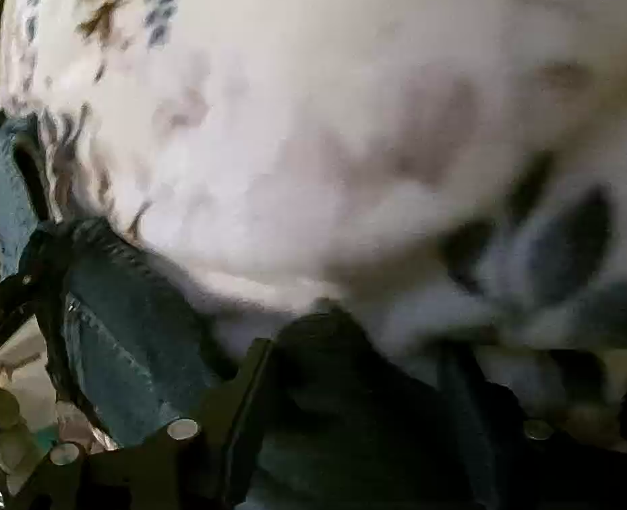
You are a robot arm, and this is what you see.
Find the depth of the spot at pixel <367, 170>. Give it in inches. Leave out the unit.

4.5

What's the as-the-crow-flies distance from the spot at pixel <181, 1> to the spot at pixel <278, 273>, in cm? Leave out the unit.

12.2

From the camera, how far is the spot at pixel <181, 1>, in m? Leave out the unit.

0.146

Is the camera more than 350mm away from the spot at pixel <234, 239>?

No

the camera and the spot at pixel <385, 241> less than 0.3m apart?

Yes

